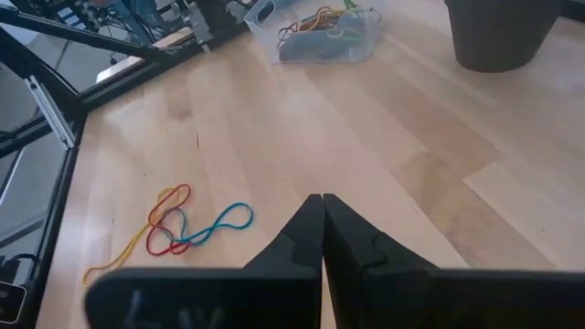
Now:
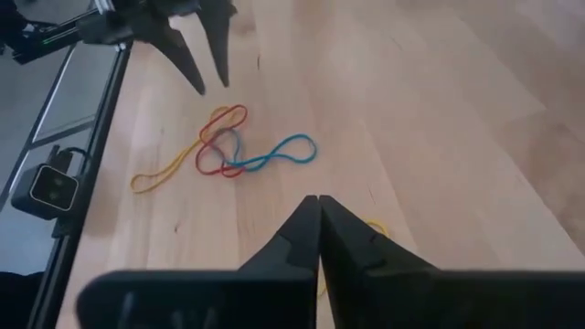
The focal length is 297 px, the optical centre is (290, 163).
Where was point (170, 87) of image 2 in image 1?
[118, 177]
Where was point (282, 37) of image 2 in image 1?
[217, 117]
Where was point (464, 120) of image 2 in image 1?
[369, 167]
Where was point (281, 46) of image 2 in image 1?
[216, 125]
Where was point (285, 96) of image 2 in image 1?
[223, 169]
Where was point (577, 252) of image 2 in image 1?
[463, 263]
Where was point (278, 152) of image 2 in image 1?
[220, 222]
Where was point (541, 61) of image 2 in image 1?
[418, 110]
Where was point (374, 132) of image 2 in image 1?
[299, 190]
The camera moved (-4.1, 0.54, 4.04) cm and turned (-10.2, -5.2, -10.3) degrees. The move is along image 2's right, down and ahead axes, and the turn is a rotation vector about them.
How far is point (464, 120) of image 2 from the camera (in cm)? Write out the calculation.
In image 1: (369, 167)
Lens distortion: small
With the camera's turn undone = (369, 167) rotated by (10.2, 5.2, 10.3) degrees = (402, 131)
Disparity in x = 402 - 464 = -62 px
Pixels from centre = 402 - 290 = 112 px
Depth = (focal length * move right - pixels from centre * move ahead) / disparity = (297 * (-4.1) - 112 * 4.04) / (-62) = (-1217.7 - 452.48) / (-62) = -1670.18 / (-62) = 26.9 cm
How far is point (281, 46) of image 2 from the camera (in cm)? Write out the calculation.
In image 1: (216, 125)
Lens distortion: small
With the camera's turn undone = (216, 125) rotated by (10.2, 5.2, 10.3) degrees = (254, 60)
Disparity in x = 254 - 281 = -27 px
Pixels from centre = 254 - 290 = -36 px
Depth = (focal length * move right - pixels from centre * move ahead) / disparity = (297 * (-4.1) - (-36) * 4.04) / (-27) = (-1217.7 - (-145.44)) / (-27) = -1072.26 / (-27) = 39.7 cm
